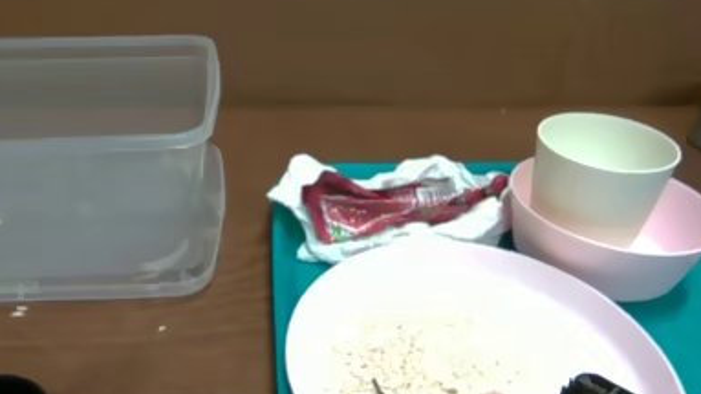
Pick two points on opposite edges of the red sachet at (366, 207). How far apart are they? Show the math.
Actual span ≈ 10.7 cm
Edge pixels: (308, 207), (471, 207)
Apparent span = 471 − 308 = 163 px
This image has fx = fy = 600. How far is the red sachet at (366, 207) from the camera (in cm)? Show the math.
Depth = focal length × actual span ÷ apparent span = 600 × 10.7 ÷ 163 = 39.4 cm
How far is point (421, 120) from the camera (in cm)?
58.5
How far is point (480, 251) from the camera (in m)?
0.357
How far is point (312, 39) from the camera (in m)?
0.583
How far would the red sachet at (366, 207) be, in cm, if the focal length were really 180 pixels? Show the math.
Depth = focal length × actual span ÷ apparent span = 180 × 10.7 ÷ 163 = 11.8 cm
